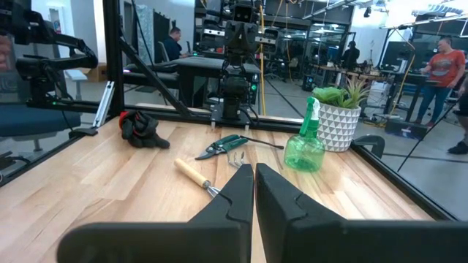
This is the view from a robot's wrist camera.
The range from the camera to the green spray bottle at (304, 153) is 50.6 cm.
Taken left-right from the claw, the green spray bottle is located 14.4 cm right.
